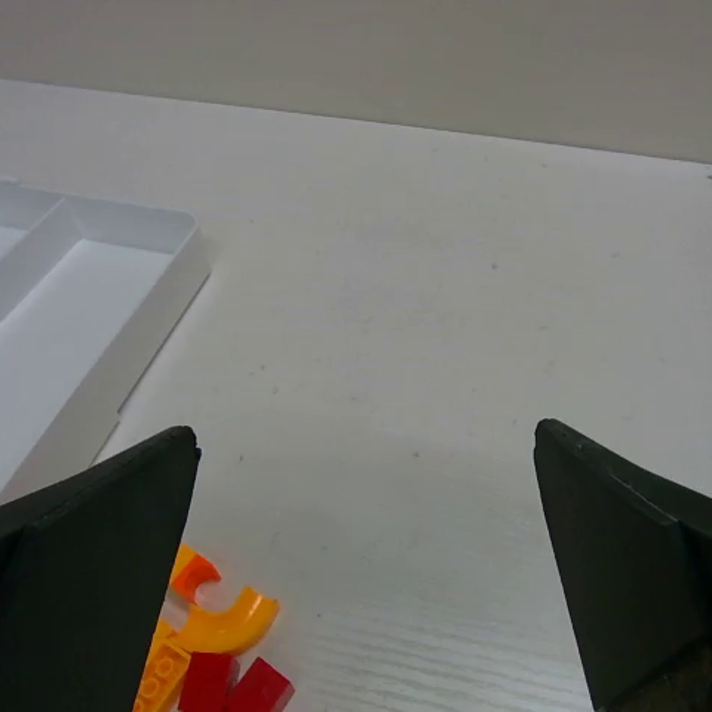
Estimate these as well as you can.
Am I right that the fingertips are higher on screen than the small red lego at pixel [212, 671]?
yes
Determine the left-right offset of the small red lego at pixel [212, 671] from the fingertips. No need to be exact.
6 centimeters left
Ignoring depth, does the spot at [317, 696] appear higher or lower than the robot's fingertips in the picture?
lower
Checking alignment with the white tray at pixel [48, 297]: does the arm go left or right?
left
